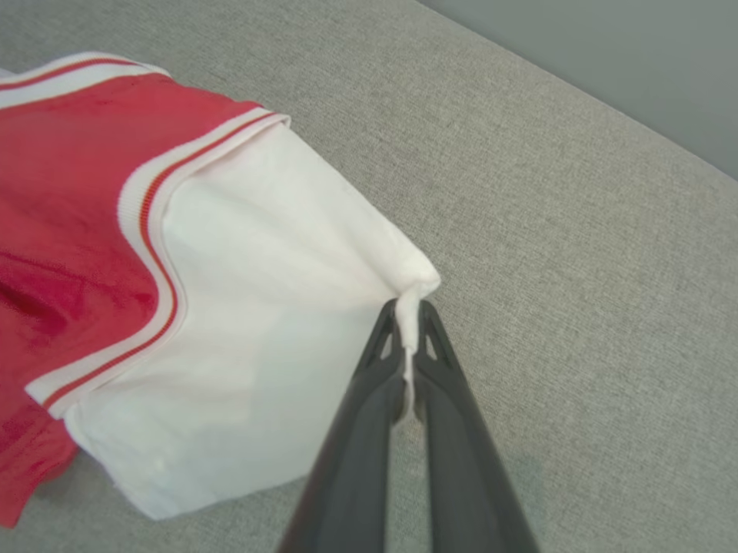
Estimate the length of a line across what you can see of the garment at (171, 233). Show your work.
True size ≈ 16.8 cm
Endpoints: (171, 79), (171, 514)
Size in pixels = 514 − 79 = 435 px
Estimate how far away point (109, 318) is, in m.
0.140
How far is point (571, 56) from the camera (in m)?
0.378
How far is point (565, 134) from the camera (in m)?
0.218
